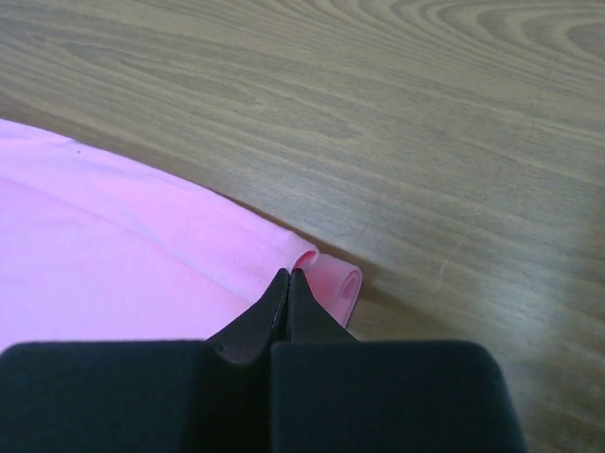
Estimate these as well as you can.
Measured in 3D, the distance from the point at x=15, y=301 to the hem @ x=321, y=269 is 25 centimetres.
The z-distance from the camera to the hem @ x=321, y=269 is 19 centimetres.
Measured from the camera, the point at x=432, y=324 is 18 centimetres away.
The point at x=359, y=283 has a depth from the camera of 19 centimetres.
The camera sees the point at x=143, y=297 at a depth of 25 centimetres.
